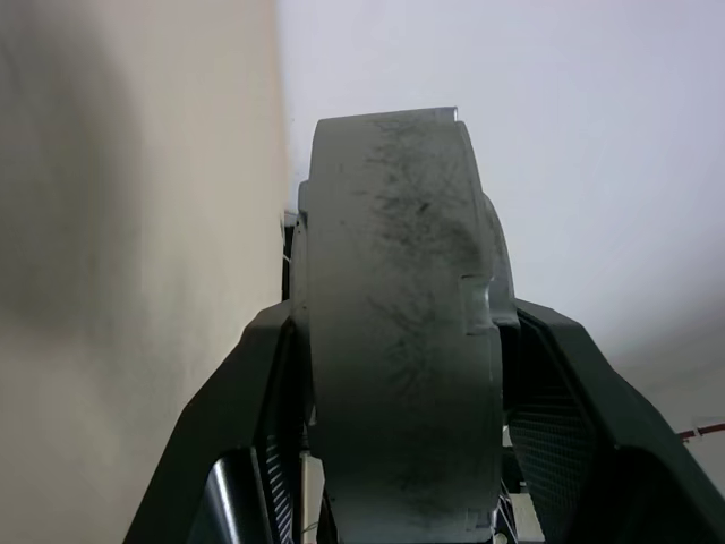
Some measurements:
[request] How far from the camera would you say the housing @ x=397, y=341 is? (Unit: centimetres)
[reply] approx. 6.8 centimetres
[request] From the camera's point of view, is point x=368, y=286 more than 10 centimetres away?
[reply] no
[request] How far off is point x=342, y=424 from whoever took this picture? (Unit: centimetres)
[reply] approx. 6.9 centimetres
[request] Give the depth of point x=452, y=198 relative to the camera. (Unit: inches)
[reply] approx. 3.1 inches
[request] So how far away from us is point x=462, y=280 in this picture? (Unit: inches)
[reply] approx. 2.7 inches
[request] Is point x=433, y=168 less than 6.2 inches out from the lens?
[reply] yes
